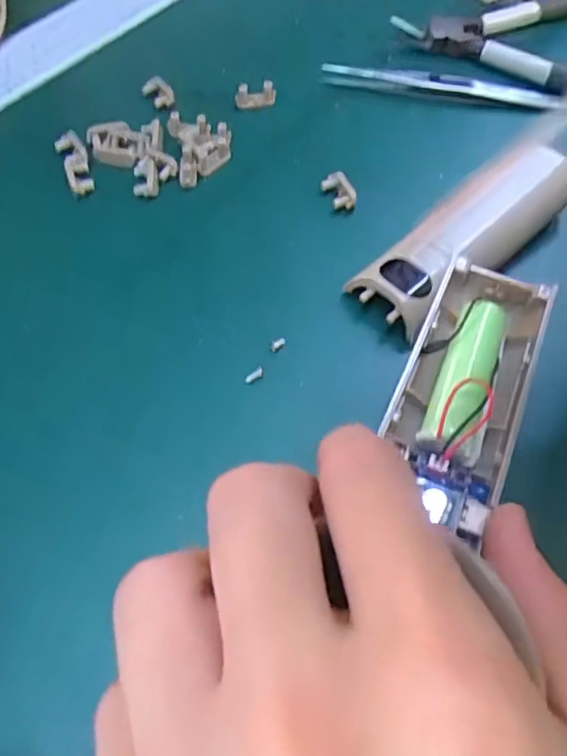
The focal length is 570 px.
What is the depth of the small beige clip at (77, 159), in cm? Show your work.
Opposite edges: (65, 133), (88, 194)
Actual span ~ 2.8 cm
Span in pixels = sqrt((88 - 65)**2 + (194 - 133)**2) = 65 px
Distance from the camera = focal length * actual span / span in pixels = 570 * 2.8 / 65 = 24.6 cm
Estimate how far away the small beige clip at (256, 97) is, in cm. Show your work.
Opposite edges: (234, 98), (276, 92)
Actual span ~ 2.0 cm
Span in pixels = sqrt((276 - 234)**2 + (98 - 92)**2) = 42 px
Distance from the camera = focal length * actual span / span in pixels = 570 * 2.0 / 42 = 27.1 cm
